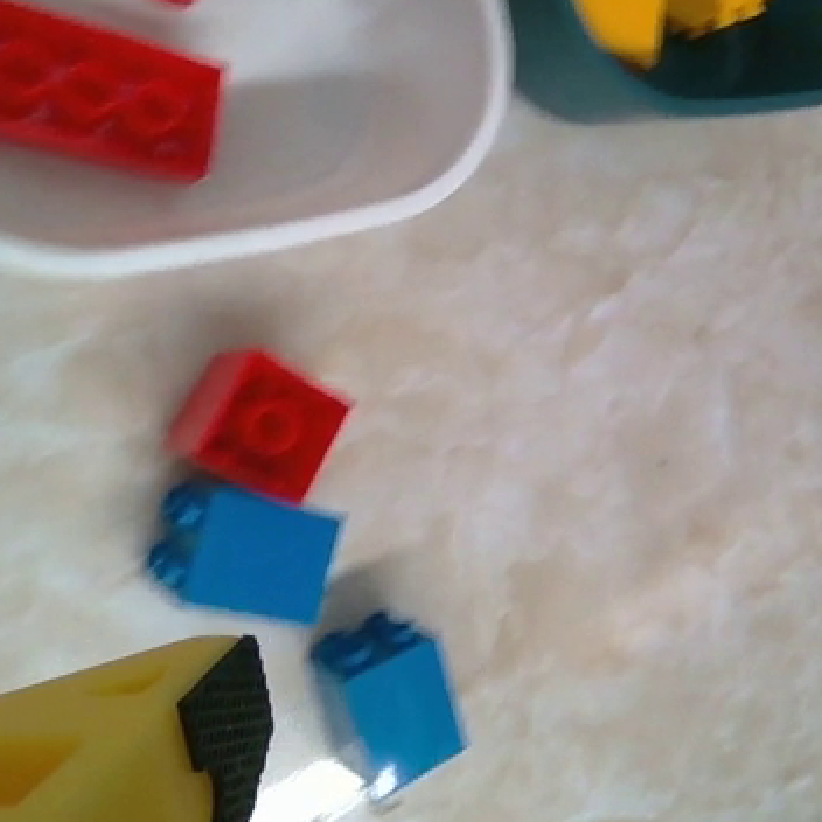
> Starting from the middle of the photo, should the arm slide right or left to avoid the blue brick at (241, 552)?
Right
> If the two objects switched spots, which would shift left in the camera's view, the blue brick at (241, 552) or the red lego at (43, 80)?
The blue brick
